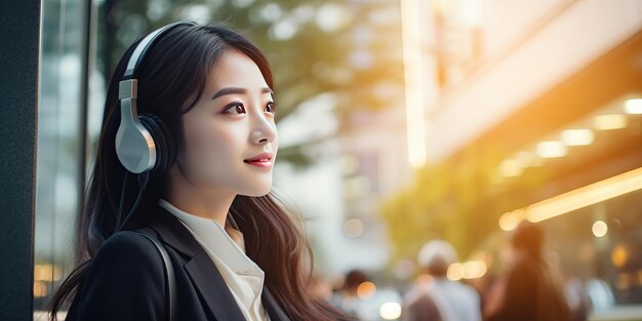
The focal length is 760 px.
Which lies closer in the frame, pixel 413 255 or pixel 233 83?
pixel 233 83

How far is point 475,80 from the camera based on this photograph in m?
14.1

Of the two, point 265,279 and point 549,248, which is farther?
point 549,248

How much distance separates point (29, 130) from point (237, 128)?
0.35m

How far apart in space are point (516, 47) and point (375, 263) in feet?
152

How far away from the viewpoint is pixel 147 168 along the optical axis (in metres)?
1.26

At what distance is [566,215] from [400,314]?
2663 millimetres

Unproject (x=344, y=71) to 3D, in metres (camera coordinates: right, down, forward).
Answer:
(0.26, -0.99, 8.47)

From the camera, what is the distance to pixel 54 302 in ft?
4.33

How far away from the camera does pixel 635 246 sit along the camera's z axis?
556 cm

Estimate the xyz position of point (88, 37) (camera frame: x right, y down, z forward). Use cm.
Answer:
(-87, -46, 286)

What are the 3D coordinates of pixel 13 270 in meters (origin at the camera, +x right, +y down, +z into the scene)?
(-0.52, 0.18, 1.28)

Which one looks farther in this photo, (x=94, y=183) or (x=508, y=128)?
(x=508, y=128)

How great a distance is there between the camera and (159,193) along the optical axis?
141 centimetres

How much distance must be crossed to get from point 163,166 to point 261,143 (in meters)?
0.18

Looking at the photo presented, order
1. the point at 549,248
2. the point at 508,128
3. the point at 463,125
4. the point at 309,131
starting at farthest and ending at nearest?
the point at 463,125
the point at 508,128
the point at 549,248
the point at 309,131

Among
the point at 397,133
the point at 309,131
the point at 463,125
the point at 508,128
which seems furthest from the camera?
the point at 397,133

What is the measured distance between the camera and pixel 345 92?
8.71 metres

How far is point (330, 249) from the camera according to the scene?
51.8 metres

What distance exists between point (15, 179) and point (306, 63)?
6467 millimetres

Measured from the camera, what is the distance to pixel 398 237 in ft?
56.4

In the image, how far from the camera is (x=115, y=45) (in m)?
5.23

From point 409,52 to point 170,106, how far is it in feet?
64.4
